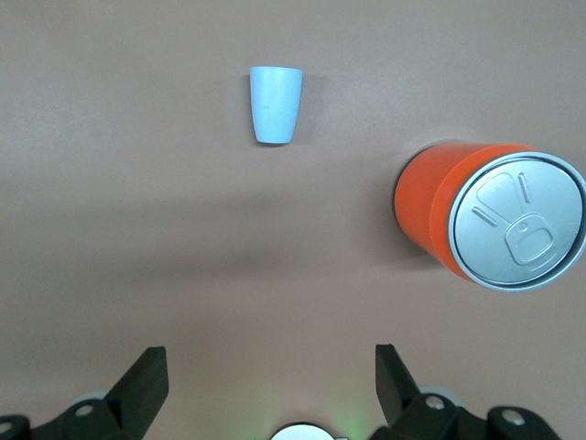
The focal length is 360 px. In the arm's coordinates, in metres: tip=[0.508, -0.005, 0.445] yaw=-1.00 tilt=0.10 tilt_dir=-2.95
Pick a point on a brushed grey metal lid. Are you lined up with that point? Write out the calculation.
Brushed grey metal lid: at (519, 225)
Where the gripper would land: (295, 202)
Gap right in the image ~ 0.263 m
Gap up in the image ~ 0.001 m
Image right, in the arm's axes = (cos(yaw), sin(yaw)) = (cos(-1.00), sin(-1.00)) = (0.540, -0.841)
Image up, in the arm's axes = (-sin(yaw), cos(yaw)) = (0.841, 0.540)
Move = gap right * image right + gap up * image up = 0.263 * (0.540, -0.841) + 0.001 * (0.841, 0.540) = (0.143, -0.221) m
Target = tip + move = (0.508, -0.005) + (0.143, -0.221) = (0.651, -0.226) m
Length of the move = sqrt(0.143**2 + (-0.221)**2) = 0.263 m
Lined up (within 0.02 m)? 0.263 >= 0.02, so no
